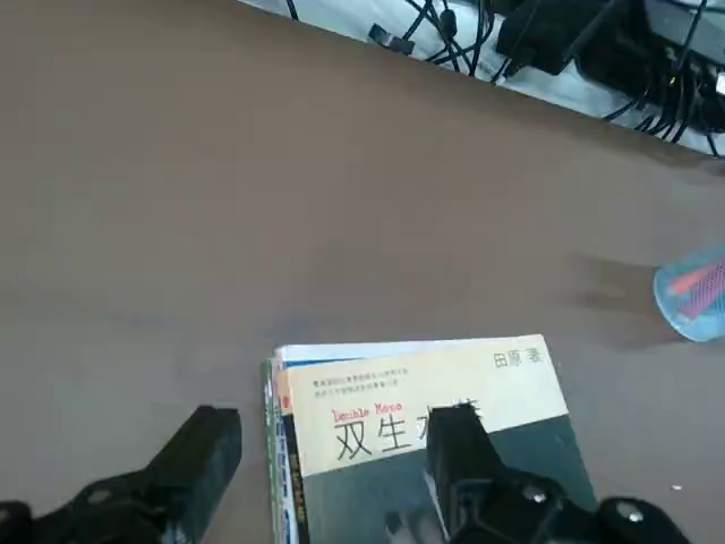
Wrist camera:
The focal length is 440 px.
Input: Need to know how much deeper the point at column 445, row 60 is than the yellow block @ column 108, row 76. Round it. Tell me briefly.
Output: There isn't a yellow block in this view.
